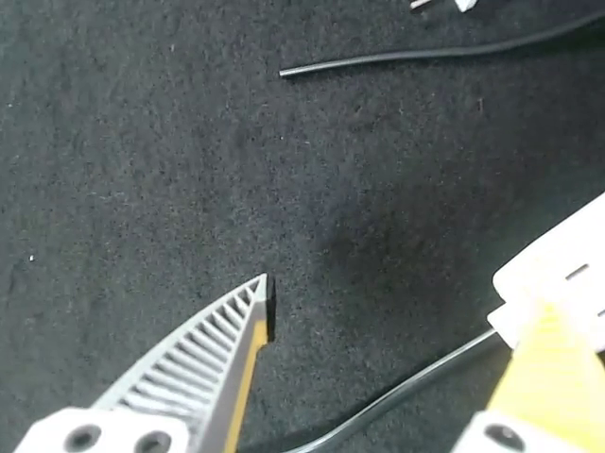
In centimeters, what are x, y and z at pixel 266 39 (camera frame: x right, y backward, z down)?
(-1.0, -15.4, -6.5)

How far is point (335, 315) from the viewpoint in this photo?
15.2cm

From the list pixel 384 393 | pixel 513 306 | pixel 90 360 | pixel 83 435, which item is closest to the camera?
pixel 83 435

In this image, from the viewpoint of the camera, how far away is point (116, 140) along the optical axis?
6.68 inches

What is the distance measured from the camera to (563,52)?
0.132m

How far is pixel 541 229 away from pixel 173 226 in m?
0.127

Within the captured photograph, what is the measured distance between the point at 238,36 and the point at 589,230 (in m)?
0.128

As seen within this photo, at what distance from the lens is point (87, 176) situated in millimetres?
174

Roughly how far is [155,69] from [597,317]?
16.4 cm

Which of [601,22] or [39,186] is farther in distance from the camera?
[39,186]

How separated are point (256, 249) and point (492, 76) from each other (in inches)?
3.83

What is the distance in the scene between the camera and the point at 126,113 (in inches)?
6.63

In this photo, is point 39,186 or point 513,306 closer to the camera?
point 513,306

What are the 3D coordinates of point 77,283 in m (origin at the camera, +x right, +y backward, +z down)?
(-0.088, -0.177, 0.025)

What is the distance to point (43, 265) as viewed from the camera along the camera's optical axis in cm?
18.0

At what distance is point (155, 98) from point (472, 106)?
0.114m

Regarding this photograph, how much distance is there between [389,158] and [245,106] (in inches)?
2.18

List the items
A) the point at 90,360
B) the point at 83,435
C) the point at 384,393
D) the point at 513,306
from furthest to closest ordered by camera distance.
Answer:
the point at 90,360
the point at 384,393
the point at 513,306
the point at 83,435

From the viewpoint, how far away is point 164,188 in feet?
0.543

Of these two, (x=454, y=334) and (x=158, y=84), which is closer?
(x=454, y=334)

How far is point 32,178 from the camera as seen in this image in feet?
0.591

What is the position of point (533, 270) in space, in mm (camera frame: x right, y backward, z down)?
(67, -120, 13)

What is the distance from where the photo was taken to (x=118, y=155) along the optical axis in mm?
170
